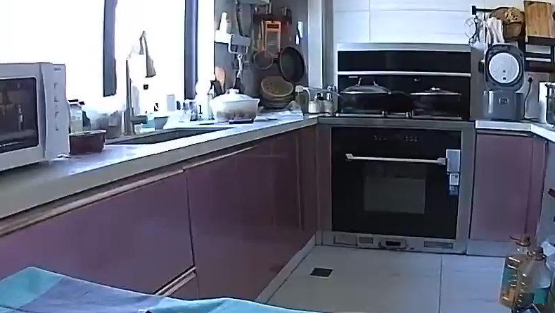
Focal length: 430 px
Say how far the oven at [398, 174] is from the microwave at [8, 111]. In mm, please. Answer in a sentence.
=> The segment joining the oven at [398, 174] and the microwave at [8, 111] has a length of 1989 millimetres.
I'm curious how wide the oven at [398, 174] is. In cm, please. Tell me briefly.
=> Measured across, the oven at [398, 174] comes to 80.8 centimetres.
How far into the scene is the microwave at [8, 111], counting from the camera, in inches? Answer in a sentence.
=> In this image, the depth of the microwave at [8, 111] is roughly 29.0 inches.
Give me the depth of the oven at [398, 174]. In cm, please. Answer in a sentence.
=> Looking through the camera, the oven at [398, 174] is about 241.4 centimetres away.
